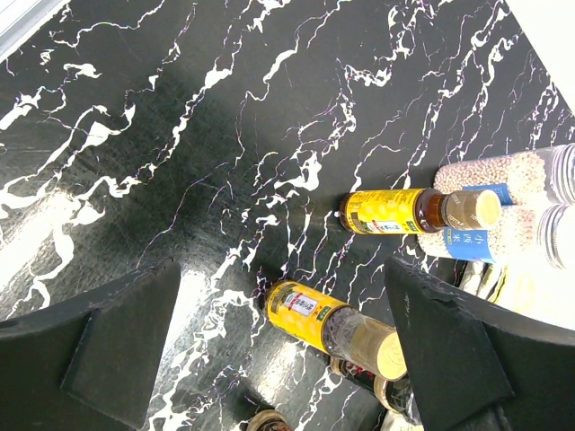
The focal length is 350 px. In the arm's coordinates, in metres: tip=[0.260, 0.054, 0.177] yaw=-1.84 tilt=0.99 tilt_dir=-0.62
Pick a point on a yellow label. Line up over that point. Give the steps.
Yellow label: at (382, 211)
Where the gripper would land: (195, 246)
Gap right in the image: about 0.146 m
Gap up in the image: about 0.032 m
Image right, in the arm's axes = (cos(yaw), sin(yaw)) = (cos(-1.84), sin(-1.84)) = (-0.266, -0.964)
Image up, in the arm's axes = (-sin(yaw), cos(yaw)) = (0.964, -0.266)
Move = gap right * image right + gap up * image up = 0.146 * (-0.266, -0.964) + 0.032 * (0.964, -0.266) = (-0.008, -0.149) m
Goal = tip + move = (0.260, 0.054) + (-0.008, -0.149) = (0.252, -0.095) m
Length of the move = sqrt((-0.008)^2 + (-0.149)^2) = 0.149 m
Lined up before the move (within 0.02 m)? 0.149 >= 0.02, so no
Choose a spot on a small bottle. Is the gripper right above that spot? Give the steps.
Small bottle: at (411, 210)
Where the gripper would land: (195, 246)
Gap right in the image: about 0.147 m
Gap up in the image: about 0.031 m
Image right, in the arm's axes = (cos(yaw), sin(yaw)) = (cos(-1.84), sin(-1.84)) = (-0.266, -0.964)
Image up, in the arm's axes = (-sin(yaw), cos(yaw)) = (0.964, -0.266)
Move = gap right * image right + gap up * image up = 0.147 * (-0.266, -0.964) + 0.031 * (0.964, -0.266) = (-0.009, -0.150) m
Goal = tip + move = (0.260, 0.054) + (-0.009, -0.150) = (0.251, -0.096) m
Length of the move = sqrt((-0.009)^2 + (-0.150)^2) = 0.150 m
Lined up (within 0.02 m)? 0.150 >= 0.02, so no
